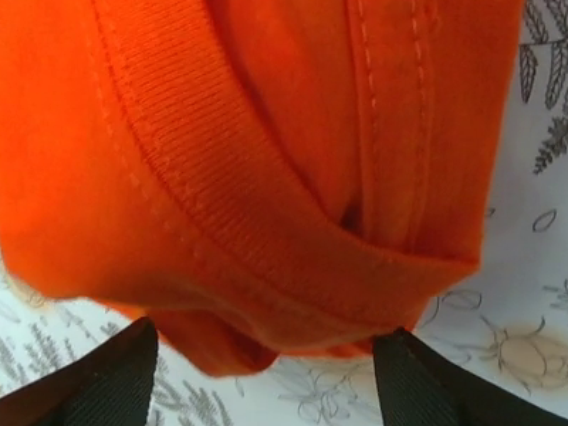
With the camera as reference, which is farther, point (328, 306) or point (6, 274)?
point (6, 274)

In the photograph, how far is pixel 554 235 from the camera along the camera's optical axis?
129 millimetres

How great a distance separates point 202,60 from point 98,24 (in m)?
0.02

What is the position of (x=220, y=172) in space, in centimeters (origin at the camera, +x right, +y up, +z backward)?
(-1.0, 0.7, -9.2)

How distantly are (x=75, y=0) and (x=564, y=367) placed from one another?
0.450ft

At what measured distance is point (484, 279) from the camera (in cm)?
14.1

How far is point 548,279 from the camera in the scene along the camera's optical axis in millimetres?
134

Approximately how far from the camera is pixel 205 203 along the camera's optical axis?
0.305 ft

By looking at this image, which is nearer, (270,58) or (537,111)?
(270,58)

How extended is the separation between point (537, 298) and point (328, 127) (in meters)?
0.08

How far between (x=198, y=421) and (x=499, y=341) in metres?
0.13

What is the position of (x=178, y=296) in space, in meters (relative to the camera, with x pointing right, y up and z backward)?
(-0.020, -0.016, -0.106)

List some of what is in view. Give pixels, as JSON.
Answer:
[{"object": "ribbed collar band", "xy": [226, 195]}]

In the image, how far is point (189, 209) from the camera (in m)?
0.09

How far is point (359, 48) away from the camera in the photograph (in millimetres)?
89

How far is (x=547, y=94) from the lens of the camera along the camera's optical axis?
0.12 meters

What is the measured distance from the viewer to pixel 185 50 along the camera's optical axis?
3.46 inches
